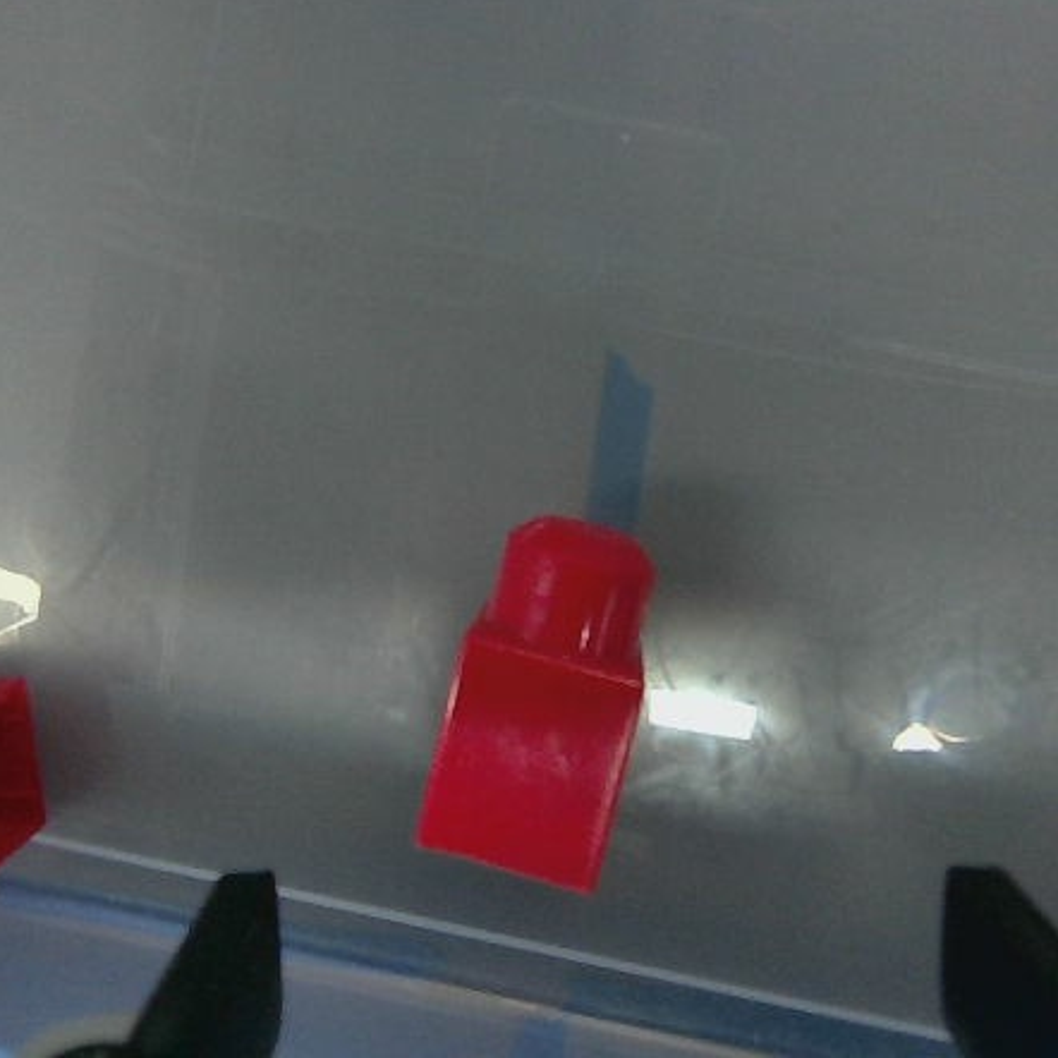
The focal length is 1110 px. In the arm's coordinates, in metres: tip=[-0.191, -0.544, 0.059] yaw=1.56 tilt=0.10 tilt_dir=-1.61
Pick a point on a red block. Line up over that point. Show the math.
Red block: at (527, 776)
Where the gripper would land: (619, 822)
Error right in the picture ~ -0.015 m
Error up in the picture ~ 0.008 m
Picture right, in the arm's axes = (cos(yaw), sin(yaw)) = (cos(1.56), sin(1.56)) = (0.011, 1.000)
Picture up, in the arm's axes = (-sin(yaw), cos(yaw)) = (-1.000, 0.011)
Move = error right * picture right + error up * picture up = -0.015 * (0.011, 1.000) + 0.008 * (-1.000, 0.011) = (-0.008, -0.015) m
Goal = tip + move = (-0.191, -0.544) + (-0.008, -0.015) = (-0.199, -0.559) m
Distance to move = sqrt((-0.008)**2 + (-0.015)**2) = 0.017 m
Lined up already (within 0.02 m)? 0.017 < 0.02, so yes
